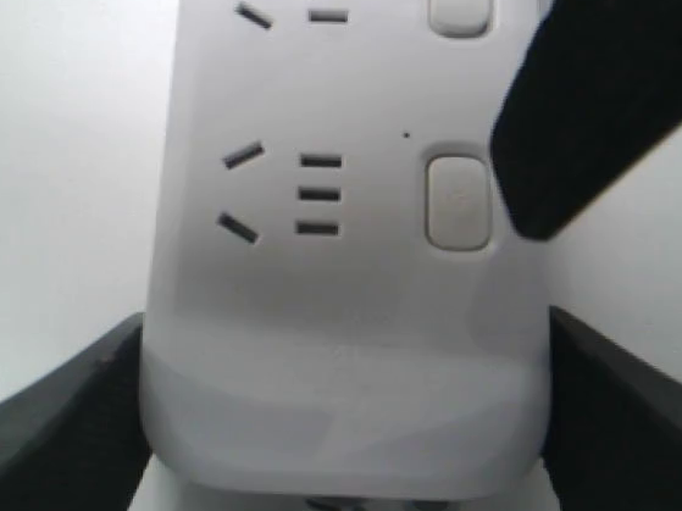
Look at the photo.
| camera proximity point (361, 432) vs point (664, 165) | point (361, 432) |
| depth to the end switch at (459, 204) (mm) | 103 |
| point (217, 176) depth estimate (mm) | 102 |
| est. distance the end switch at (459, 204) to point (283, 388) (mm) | 42 |
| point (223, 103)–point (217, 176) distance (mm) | 14 |
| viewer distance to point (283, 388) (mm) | 97 |
